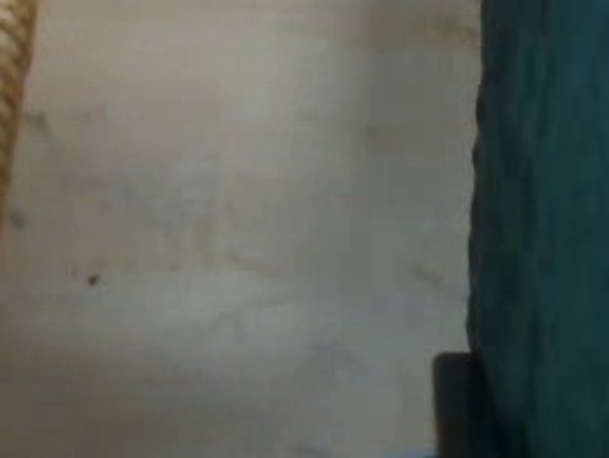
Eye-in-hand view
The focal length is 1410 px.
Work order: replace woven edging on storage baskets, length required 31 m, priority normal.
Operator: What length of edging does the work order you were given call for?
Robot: 31 m
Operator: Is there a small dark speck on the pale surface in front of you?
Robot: Yes, towards the left.
Operator: what depth is the surface at (x=292, y=164) at
Give it in cm. A rough figure will do. Number only.
Robot: 26
Operator: Between the point at (x=253, y=225) and the point at (x=598, y=178), which is at greater depth?
Robot: point at (x=253, y=225)
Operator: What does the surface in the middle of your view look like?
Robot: Pale, smudged and flat
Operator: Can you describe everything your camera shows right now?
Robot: I see a blurry, pale greyish surface with faint smudges and a small dark speck. A dark teal shape with a slightly uneven edge runs down the right side, with a darker block-like shape at its lower end. In the upper left corner there is a strip of something tan with a braided or woven texture.
